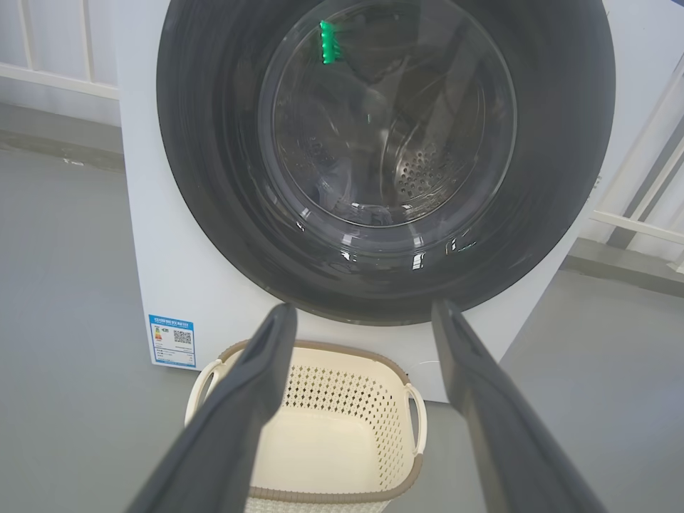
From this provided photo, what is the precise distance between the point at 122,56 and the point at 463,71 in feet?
1.129

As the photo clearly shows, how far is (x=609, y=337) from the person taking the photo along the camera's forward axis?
91.5cm

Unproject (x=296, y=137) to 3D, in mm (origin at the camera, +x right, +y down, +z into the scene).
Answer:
(-51, -135, 400)

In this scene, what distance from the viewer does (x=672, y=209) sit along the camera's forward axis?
4.057 feet

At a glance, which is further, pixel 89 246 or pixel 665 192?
pixel 665 192

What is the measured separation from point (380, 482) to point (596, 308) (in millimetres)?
939

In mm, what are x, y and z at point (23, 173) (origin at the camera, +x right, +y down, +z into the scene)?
(-874, -228, 993)

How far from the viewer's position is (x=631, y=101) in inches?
13.67

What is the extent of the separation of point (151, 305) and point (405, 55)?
456 mm

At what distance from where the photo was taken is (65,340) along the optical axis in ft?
1.963

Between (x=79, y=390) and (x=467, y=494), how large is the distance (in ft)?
1.935

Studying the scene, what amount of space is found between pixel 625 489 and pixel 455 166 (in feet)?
2.048

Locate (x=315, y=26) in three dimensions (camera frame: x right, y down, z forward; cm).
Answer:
(-2.6, -22.5, 33.5)

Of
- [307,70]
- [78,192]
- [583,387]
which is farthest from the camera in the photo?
[78,192]

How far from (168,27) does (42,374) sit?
0.530 m

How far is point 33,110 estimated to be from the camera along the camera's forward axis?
3.667 feet

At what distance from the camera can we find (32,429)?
476 mm

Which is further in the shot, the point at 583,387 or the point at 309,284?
the point at 583,387

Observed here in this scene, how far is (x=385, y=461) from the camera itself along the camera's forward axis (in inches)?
19.63

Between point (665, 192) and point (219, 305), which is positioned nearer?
point (219, 305)

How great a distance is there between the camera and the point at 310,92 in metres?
0.375

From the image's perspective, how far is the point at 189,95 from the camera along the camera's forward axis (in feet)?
1.123

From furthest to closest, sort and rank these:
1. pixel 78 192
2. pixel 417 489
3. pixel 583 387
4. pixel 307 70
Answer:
pixel 78 192
pixel 583 387
pixel 417 489
pixel 307 70
